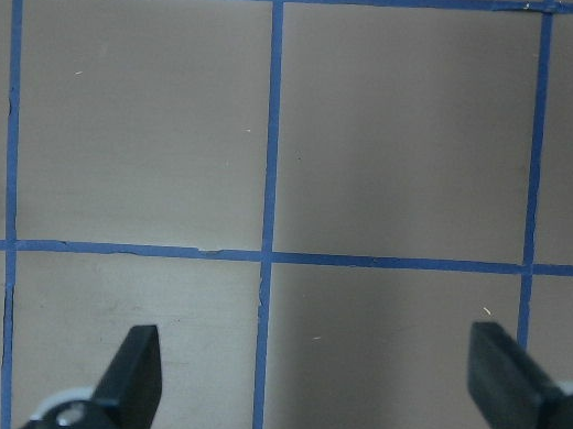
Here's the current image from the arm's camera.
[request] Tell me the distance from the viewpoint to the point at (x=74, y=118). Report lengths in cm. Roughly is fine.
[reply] Approx. 47 centimeters.
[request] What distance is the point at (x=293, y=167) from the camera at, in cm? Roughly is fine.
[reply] Approx. 47 centimeters.
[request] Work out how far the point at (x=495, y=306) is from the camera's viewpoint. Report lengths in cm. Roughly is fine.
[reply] Approx. 47 centimeters.
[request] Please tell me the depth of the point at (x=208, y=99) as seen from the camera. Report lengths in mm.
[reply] Approx. 466 millimeters.
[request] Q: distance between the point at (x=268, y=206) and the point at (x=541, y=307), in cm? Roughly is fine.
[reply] Approx. 27 centimeters.
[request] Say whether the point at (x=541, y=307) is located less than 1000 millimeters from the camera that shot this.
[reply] Yes.
